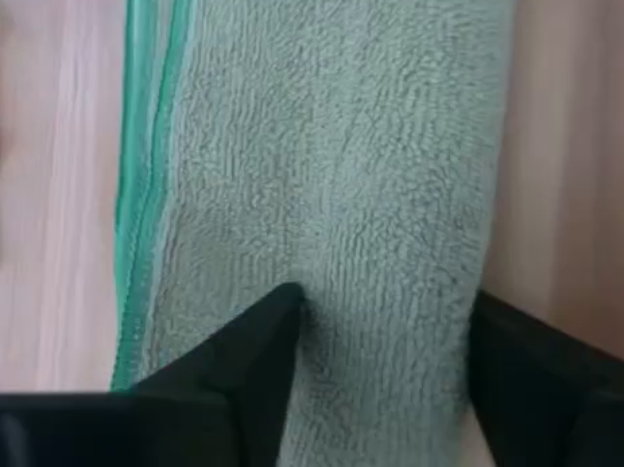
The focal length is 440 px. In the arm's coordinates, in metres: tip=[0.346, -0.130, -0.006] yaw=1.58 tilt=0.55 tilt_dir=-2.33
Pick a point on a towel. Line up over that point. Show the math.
Towel: at (314, 89)
Spot straight below the gripper: (375, 304)
Gap right in the image ≈ -0.012 m
Gap up in the image ≈ 0.053 m
Image right, in the arm's axes = (cos(yaw), sin(yaw)) = (cos(1.58), sin(1.58)) = (-0.009, 1.000)
Image up, in the arm's axes = (-sin(yaw), cos(yaw)) = (-1.000, -0.009)
Move = gap right × image right + gap up × image up = -0.012 × (-0.009, 1.000) + 0.053 × (-1.000, -0.009) = (-0.053, -0.012) m
Goal = tip + move = (0.346, -0.130) + (-0.053, -0.012) = (0.293, -0.142) m
Length of the move = √((-0.053)² + (-0.012)²) = 0.054 m
Lined up already (within 0.02 m)? 0.054 ≥ 0.02, so no
